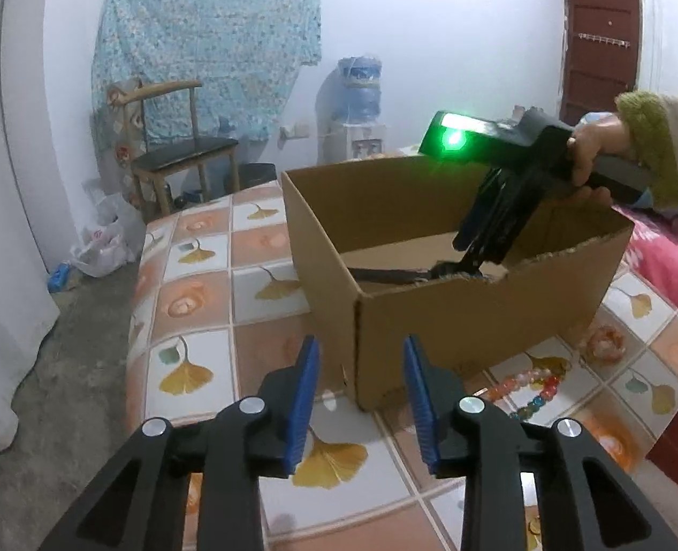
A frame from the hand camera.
From where the picture was taken, pixel (211, 228) is about 1.5 feet away.
The nearer to the camera, of pixel (315, 115) and pixel (425, 394), is pixel (425, 394).
The camera's distance to pixel (241, 261) comes out to 1.3 feet.
The z-distance from the camera to pixel (507, 106) is 7.1 feet.
Weighing pixel (584, 96) against pixel (151, 140) for camera distance, the nearer is pixel (151, 140).
